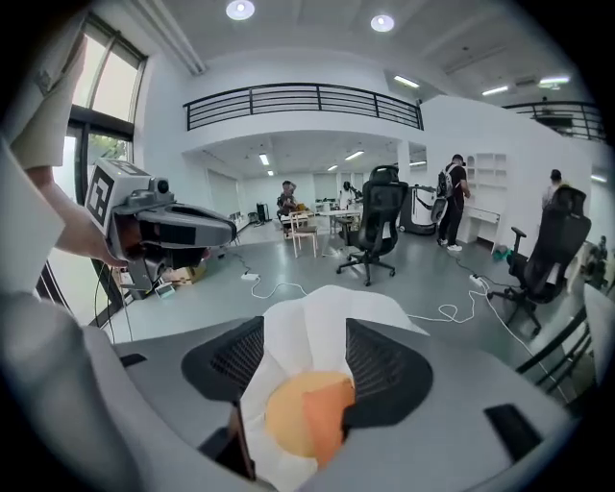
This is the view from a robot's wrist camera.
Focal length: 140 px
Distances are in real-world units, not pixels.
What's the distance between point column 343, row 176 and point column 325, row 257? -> 5.33 metres.
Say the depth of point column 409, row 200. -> 2.79 metres.
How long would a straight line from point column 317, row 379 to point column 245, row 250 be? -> 2.79 metres.
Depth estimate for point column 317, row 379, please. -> 0.49 metres.
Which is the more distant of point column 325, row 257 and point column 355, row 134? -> Point column 355, row 134.
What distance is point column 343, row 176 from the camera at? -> 6.07 metres.
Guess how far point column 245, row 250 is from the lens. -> 2.92 metres.
